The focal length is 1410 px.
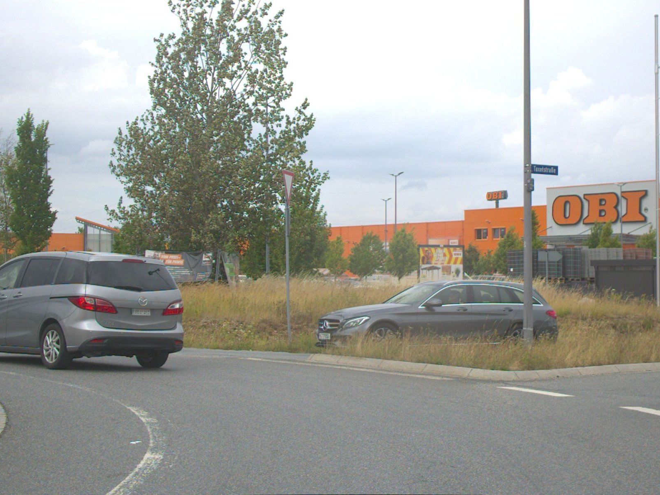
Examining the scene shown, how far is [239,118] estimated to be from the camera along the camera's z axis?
46636mm

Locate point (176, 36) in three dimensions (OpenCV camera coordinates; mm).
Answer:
(-4866, -6644, 44925)

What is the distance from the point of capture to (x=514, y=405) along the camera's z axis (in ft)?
49.7

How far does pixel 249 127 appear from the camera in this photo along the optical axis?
45702 mm

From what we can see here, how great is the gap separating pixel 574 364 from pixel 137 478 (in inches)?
474

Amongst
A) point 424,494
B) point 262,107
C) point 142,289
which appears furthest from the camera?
point 262,107

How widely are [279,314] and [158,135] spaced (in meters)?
14.1

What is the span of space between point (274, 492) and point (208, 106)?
37413 mm

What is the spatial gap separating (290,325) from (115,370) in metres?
12.7

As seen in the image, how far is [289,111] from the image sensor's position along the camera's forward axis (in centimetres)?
4517

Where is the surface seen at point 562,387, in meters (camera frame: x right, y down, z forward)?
(3.06, 1.83, 18.57)

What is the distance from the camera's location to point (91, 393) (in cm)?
1592

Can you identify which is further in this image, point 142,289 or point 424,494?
point 142,289

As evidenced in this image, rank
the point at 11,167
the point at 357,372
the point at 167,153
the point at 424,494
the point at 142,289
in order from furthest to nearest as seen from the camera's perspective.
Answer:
1. the point at 11,167
2. the point at 167,153
3. the point at 357,372
4. the point at 142,289
5. the point at 424,494

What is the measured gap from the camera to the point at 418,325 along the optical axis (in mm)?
25249

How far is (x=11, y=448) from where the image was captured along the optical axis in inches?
431

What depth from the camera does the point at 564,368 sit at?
20.2 metres

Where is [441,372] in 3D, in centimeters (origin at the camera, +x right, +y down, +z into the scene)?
(158, 176, 2004)

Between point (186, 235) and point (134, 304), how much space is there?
27.0m

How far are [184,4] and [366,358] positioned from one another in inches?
1012

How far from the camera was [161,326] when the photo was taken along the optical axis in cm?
1868

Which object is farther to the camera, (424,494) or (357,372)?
(357,372)

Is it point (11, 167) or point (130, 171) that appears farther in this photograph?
point (11, 167)
